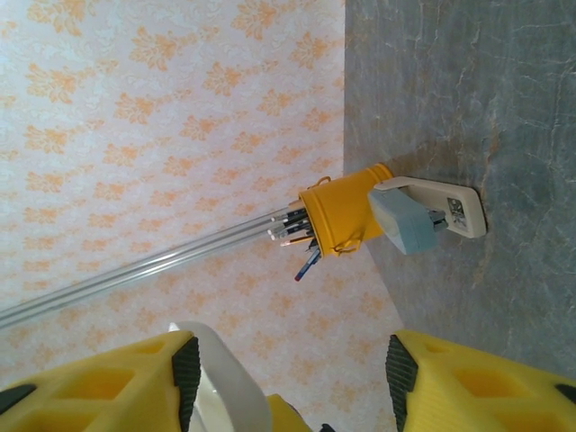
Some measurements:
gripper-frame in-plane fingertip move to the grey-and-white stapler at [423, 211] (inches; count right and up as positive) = (4.0, -1.8)
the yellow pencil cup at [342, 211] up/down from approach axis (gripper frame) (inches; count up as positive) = -4.4
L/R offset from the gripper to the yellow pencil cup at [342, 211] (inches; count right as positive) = 2.4
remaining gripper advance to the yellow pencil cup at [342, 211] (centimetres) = 31.5
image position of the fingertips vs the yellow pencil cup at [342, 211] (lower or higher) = lower
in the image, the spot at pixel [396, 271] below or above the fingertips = above
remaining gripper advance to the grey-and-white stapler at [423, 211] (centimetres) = 17.7
